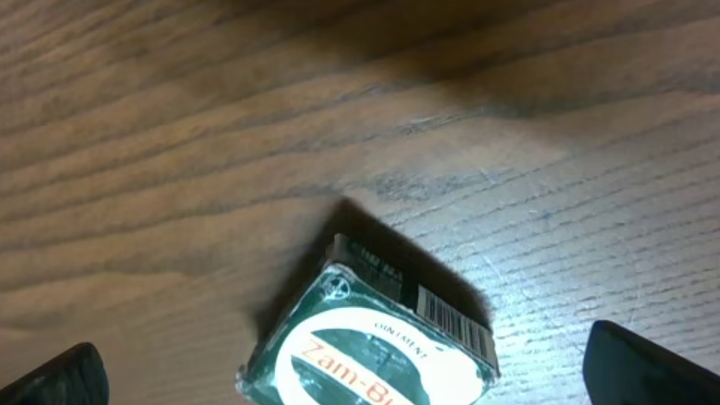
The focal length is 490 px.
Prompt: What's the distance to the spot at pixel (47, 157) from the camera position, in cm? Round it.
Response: 17 cm.

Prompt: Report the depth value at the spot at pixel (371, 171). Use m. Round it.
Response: 0.16 m.

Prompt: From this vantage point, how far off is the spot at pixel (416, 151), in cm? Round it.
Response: 15 cm.

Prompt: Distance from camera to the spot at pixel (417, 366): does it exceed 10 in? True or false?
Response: False.

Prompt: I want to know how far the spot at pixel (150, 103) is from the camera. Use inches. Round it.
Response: 6 in.

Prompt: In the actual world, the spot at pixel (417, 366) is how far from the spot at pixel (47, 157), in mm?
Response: 152 mm.

